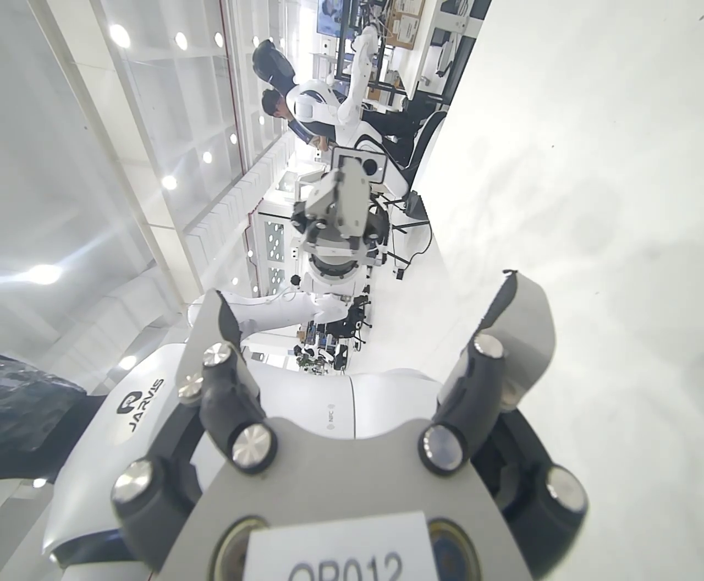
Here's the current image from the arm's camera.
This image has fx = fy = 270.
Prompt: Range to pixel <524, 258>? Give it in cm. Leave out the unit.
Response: 23.5

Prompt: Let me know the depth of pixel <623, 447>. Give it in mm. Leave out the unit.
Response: 138

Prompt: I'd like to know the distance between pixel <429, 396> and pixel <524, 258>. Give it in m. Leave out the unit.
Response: 0.321

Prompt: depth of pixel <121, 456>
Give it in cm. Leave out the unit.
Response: 31.2

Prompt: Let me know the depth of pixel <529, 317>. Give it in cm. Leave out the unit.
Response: 7.6

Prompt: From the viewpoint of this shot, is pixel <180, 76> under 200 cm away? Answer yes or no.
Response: No

